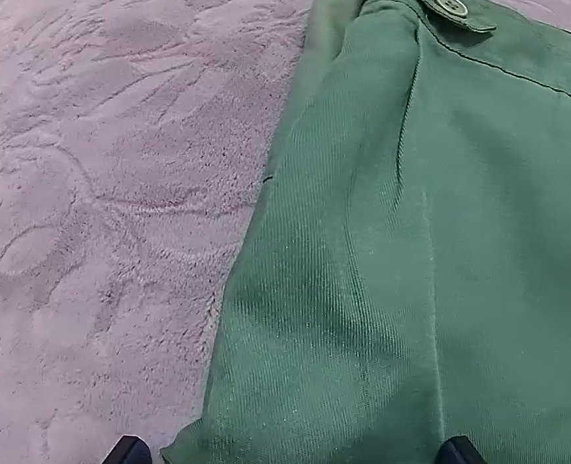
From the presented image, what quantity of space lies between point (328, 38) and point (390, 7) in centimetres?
2.8

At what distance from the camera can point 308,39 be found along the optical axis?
0.502 feet

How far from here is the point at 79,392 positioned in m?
0.109

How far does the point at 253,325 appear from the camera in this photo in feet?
0.324

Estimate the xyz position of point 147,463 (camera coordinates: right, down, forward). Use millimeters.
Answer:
(-40, 63, 95)

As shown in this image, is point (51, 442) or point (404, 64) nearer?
point (51, 442)

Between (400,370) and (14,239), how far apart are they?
0.143 meters

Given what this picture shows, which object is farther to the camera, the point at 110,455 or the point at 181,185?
the point at 181,185

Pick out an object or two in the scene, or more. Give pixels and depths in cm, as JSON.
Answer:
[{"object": "purple plush blanket", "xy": [38, 223], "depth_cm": 13.5}, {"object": "green trousers", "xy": [520, 309], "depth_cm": 10.7}, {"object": "green button", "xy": [450, 2], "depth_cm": 14.7}]

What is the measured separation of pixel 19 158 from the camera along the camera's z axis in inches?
5.89

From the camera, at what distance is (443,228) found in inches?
4.57

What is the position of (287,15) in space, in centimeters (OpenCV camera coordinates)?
(0.0, -10.5, 17.7)

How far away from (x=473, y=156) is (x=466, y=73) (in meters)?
0.041

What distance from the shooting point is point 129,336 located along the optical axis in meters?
0.117

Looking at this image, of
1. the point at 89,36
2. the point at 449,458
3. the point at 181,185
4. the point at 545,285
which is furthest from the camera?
the point at 89,36

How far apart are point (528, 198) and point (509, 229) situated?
0.57 inches

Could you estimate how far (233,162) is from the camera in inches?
5.57

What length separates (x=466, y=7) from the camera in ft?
0.511
